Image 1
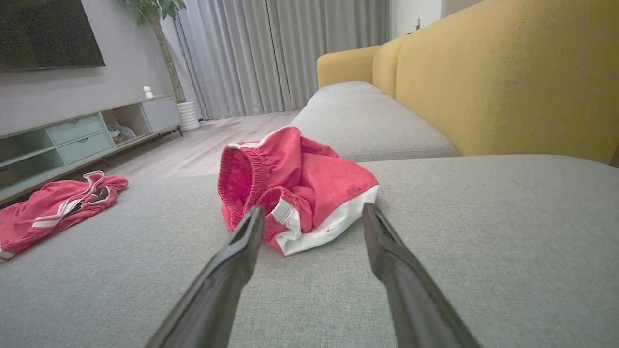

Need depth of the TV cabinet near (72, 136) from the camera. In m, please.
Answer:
1.75 meters.
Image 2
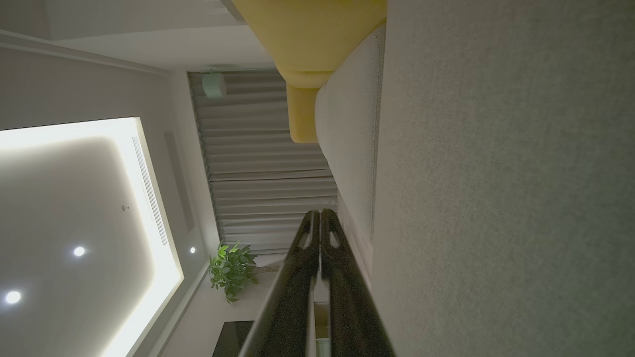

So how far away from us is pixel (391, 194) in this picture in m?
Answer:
0.32 meters.
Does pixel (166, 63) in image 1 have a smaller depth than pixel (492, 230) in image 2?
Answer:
Nope.
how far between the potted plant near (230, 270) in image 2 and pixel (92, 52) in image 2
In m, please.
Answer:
2.76 meters.
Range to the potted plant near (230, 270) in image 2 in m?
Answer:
3.44 meters.
